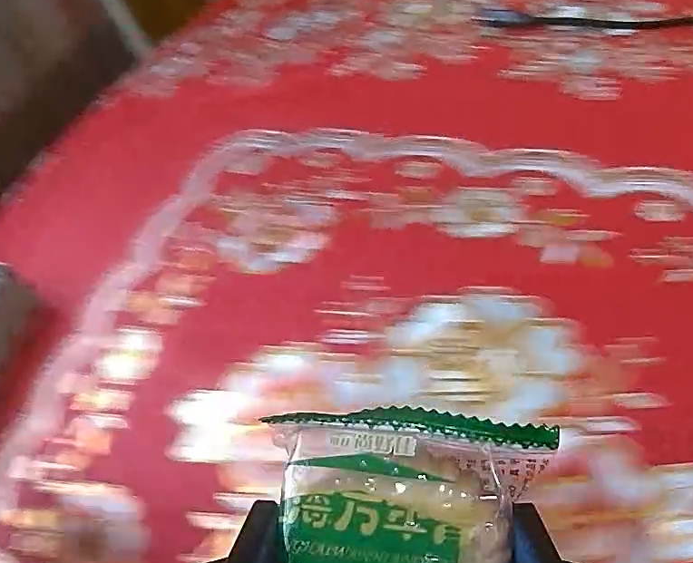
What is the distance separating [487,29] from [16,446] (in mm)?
324

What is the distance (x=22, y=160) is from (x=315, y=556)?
2.169ft

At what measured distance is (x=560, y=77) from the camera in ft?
0.79

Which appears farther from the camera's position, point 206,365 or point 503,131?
point 503,131

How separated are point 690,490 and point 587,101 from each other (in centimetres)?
17.3

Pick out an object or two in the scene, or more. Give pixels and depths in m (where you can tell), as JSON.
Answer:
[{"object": "red floral cloth", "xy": [580, 92], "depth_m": 0.231}, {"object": "green-and-clear biscuit packet", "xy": [389, 554]}]

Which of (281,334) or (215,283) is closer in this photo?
(281,334)

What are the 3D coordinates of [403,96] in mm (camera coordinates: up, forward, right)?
(94, 270, 27)

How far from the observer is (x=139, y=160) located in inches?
13.18

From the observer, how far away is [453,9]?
32.4cm

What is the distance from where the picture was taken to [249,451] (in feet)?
0.56

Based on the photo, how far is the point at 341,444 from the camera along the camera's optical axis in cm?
10.8

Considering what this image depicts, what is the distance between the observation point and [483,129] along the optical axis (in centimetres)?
23.3

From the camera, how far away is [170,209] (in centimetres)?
27.9

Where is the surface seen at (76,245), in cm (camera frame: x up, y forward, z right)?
(2.7, 29.9, -15.7)

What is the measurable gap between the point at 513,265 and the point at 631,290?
4.0cm

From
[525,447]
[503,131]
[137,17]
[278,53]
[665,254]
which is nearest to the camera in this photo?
[525,447]

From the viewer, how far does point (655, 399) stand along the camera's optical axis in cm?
13.5
